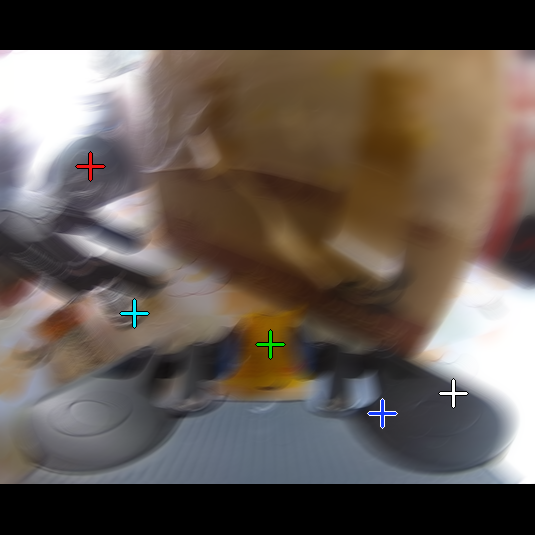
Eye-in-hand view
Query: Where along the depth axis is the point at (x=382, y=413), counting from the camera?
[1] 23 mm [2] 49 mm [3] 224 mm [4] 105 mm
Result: [2]
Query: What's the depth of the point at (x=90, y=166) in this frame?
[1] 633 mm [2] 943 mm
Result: [2]
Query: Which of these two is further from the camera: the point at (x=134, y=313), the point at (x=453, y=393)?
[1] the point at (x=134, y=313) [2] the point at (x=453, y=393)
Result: [1]
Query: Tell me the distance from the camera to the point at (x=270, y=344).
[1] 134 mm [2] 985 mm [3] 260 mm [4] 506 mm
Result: [1]
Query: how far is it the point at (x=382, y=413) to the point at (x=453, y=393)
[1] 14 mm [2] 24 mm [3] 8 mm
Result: [2]
